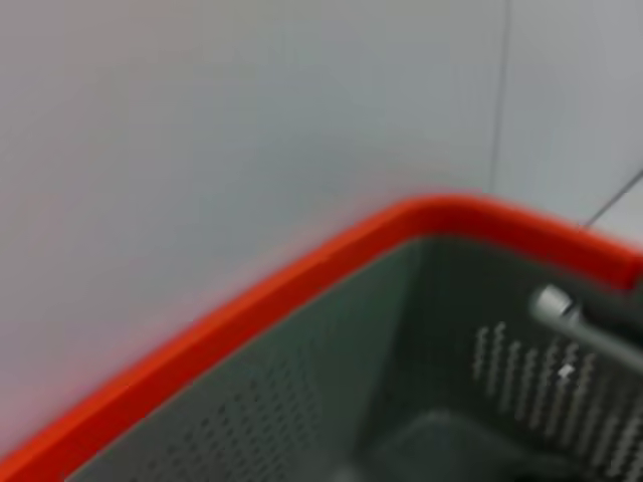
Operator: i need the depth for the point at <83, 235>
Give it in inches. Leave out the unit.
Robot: 9.3
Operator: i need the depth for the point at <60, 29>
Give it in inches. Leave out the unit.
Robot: 7.9
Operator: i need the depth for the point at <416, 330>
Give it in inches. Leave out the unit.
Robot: 15.4
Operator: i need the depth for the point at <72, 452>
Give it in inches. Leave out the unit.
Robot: 10.1
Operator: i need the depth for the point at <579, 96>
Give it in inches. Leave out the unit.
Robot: 19.2
